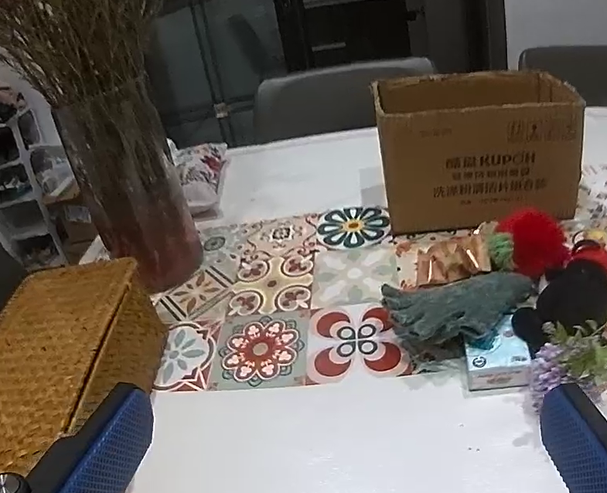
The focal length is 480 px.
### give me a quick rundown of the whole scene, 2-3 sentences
A white table with a patterned tile-style runner holds a tall vase of dried stems, a woven basket and a cardboard box. Gloves, a red fluffy item, purple flowers and other small items are piled on the right. Grey chairs stand behind the table.

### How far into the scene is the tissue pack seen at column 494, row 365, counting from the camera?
Somewhere near 342 millimetres.

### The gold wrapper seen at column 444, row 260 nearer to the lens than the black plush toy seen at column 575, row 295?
nope

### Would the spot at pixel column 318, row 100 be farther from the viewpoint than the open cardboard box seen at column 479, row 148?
yep

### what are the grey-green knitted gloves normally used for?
protecting or warming hands

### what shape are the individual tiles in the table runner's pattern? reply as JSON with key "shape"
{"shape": "square"}

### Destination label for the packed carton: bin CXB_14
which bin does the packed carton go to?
bin CXB_14

